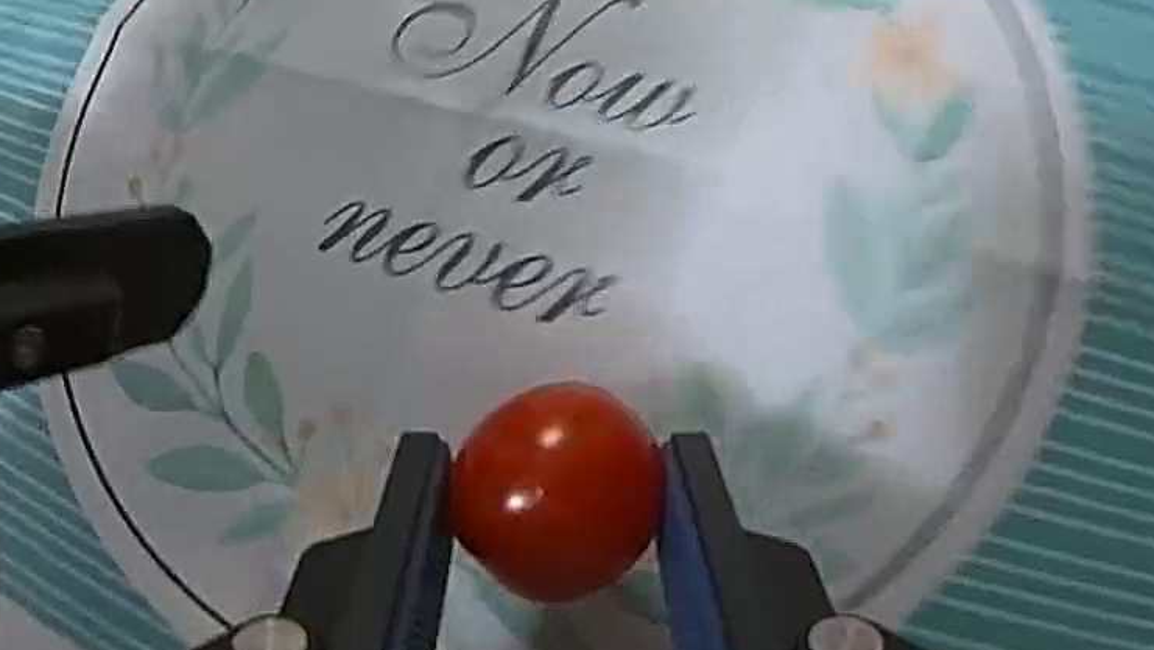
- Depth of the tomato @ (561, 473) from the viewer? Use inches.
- Somewhere near 4.2 inches.
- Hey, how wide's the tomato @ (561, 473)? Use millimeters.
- Something like 26 millimeters.
